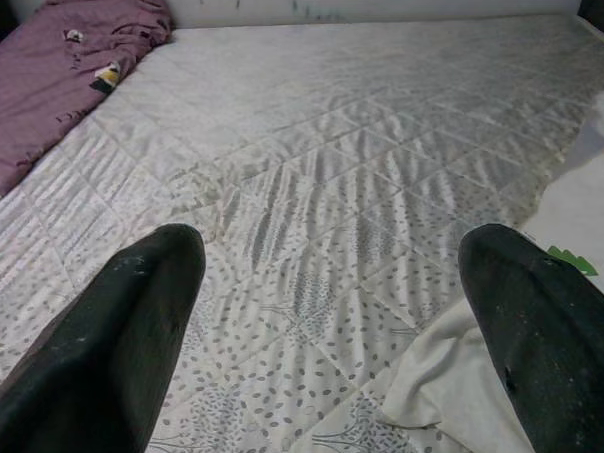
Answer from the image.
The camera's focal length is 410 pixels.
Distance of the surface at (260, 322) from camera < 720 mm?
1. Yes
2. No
1
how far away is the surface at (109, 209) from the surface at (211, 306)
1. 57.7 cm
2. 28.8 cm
2
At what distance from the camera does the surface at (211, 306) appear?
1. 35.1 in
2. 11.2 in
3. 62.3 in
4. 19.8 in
4
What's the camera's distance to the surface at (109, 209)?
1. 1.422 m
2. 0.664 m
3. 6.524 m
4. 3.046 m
2
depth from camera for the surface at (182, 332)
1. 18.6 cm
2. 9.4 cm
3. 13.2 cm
2
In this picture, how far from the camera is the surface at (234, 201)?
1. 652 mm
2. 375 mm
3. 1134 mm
1
